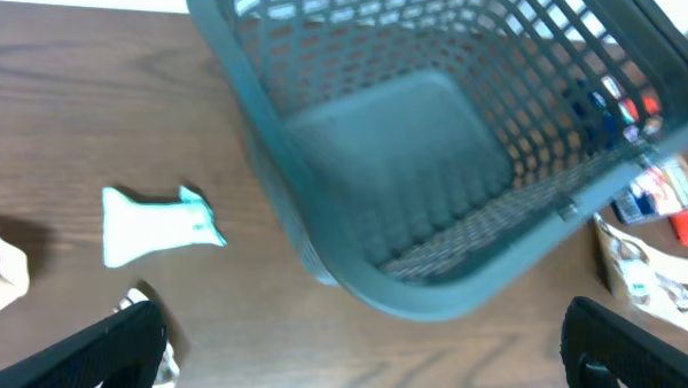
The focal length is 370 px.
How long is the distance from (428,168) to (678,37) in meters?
0.294

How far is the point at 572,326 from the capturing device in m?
0.087

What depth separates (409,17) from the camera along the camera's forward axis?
45.5 centimetres

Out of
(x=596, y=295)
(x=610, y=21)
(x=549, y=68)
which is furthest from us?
(x=596, y=295)

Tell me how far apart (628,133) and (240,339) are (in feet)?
1.616

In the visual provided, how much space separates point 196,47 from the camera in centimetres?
54.2

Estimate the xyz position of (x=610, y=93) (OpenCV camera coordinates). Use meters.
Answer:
(0.303, -0.114, 0.421)

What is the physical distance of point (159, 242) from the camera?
0.419 meters

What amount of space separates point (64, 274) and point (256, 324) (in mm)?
215

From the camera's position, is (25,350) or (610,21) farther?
(610,21)

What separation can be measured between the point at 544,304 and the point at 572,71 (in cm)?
32.2

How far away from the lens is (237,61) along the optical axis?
227 millimetres

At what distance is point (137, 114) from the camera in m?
0.484

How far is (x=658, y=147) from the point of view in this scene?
0.300 meters

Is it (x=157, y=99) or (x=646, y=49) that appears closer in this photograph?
(x=646, y=49)

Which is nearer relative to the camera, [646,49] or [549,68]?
[646,49]

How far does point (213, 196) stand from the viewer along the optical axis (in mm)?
472

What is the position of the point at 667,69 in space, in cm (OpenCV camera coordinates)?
(32.6, -12.5, 37.2)

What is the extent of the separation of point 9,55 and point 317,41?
0.405 metres

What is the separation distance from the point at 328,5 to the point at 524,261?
291mm

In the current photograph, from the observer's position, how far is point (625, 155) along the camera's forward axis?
0.306m

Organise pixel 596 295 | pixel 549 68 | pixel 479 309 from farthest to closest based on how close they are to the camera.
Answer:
pixel 596 295, pixel 479 309, pixel 549 68

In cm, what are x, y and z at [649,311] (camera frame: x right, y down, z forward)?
(45.2, 17.4, 55.0)
